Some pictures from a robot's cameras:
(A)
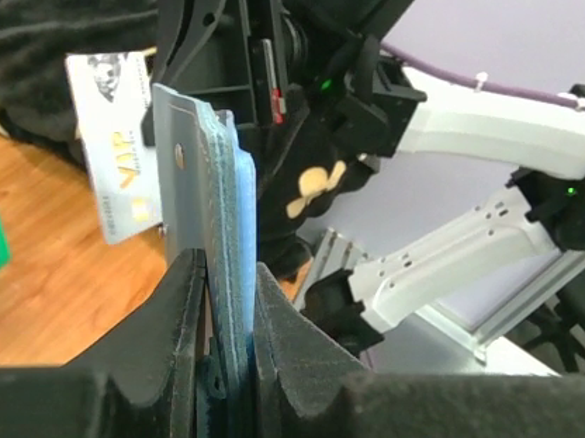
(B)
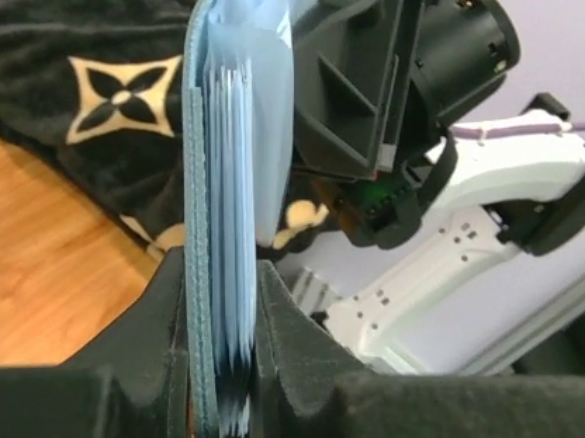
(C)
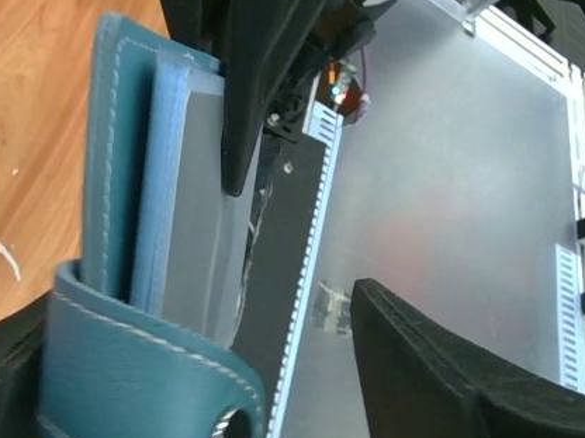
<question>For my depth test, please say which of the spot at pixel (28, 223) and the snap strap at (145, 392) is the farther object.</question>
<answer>The spot at pixel (28, 223).</answer>
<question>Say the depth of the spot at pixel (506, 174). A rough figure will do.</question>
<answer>81 centimeters.</answer>
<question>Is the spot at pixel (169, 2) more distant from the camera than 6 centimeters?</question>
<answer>Yes.</answer>
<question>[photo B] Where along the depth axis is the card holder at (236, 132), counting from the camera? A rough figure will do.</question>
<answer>10 centimeters.</answer>
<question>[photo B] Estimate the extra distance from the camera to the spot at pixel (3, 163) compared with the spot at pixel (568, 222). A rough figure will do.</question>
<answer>17 centimeters.</answer>
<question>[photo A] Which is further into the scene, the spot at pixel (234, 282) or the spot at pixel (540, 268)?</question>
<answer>The spot at pixel (540, 268).</answer>
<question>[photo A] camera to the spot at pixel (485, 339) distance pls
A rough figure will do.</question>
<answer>100 centimeters.</answer>
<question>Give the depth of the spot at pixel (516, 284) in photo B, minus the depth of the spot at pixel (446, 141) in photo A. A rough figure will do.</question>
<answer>42 centimeters.</answer>
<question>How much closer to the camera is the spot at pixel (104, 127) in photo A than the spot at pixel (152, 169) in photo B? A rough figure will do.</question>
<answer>45 centimeters.</answer>
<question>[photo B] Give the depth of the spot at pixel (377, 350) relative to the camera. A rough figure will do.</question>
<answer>63 centimeters.</answer>
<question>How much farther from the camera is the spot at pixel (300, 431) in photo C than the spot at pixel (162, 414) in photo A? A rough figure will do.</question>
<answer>45 centimeters.</answer>
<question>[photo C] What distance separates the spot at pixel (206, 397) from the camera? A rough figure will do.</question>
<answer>9 centimeters.</answer>
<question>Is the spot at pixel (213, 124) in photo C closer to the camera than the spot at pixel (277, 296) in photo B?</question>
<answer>No.</answer>
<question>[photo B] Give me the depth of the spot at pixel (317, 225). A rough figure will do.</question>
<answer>83 centimeters.</answer>
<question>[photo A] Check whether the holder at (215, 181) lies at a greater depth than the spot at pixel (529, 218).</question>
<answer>No.</answer>
